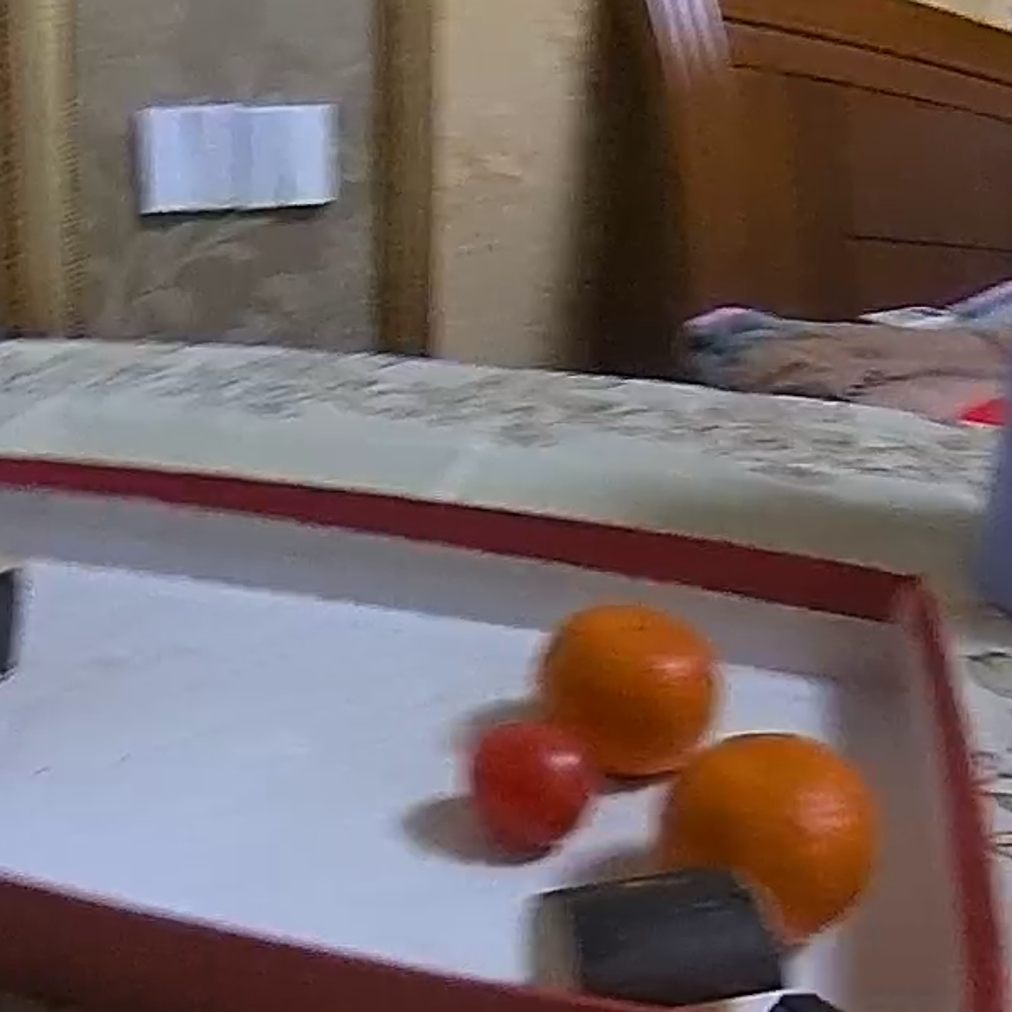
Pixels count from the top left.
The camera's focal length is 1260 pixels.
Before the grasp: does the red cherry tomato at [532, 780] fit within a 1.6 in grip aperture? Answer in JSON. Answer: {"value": true}
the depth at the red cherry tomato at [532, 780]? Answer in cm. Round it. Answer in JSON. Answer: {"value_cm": 25}
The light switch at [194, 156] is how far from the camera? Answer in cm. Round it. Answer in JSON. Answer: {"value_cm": 98}
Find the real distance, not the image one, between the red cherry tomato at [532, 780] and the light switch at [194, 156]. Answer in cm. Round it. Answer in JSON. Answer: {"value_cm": 87}
